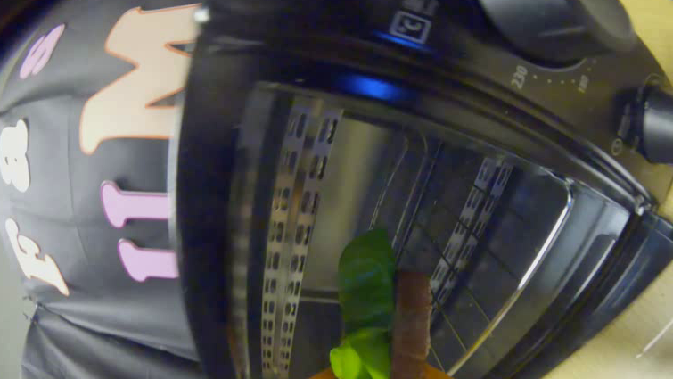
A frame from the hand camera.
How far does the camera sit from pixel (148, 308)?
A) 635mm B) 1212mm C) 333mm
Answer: A
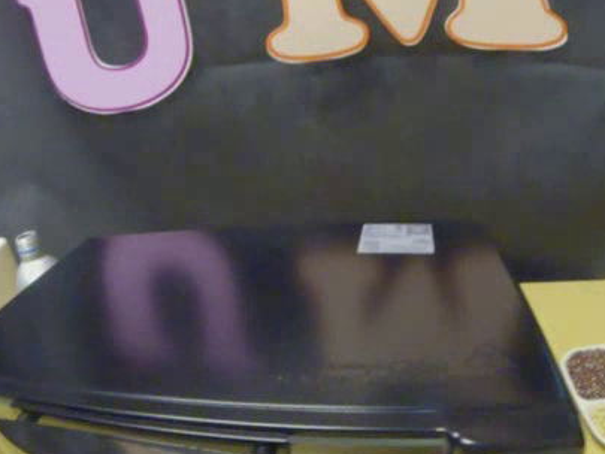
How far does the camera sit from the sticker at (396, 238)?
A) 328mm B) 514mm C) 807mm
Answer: A
